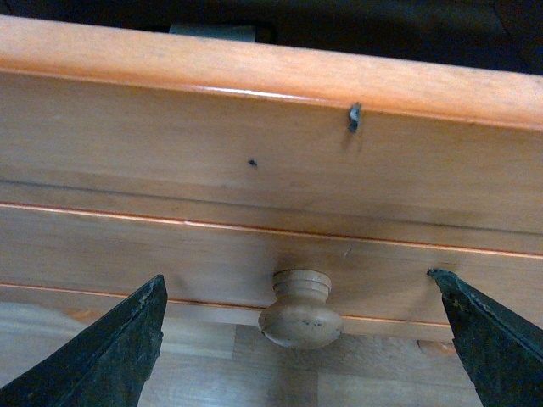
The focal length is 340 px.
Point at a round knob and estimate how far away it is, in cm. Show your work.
Pixel: (302, 310)
Opposite edges: (300, 269), (300, 348)
Size in pixels = 348 - 269 = 79 px
True size ≈ 2.3 cm
Distance = focal length × true size / size in pixels = 340 × 2.3 / 79 = 9.9 cm
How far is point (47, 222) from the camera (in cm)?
9.0
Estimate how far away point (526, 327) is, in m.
0.074
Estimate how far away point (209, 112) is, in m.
0.057
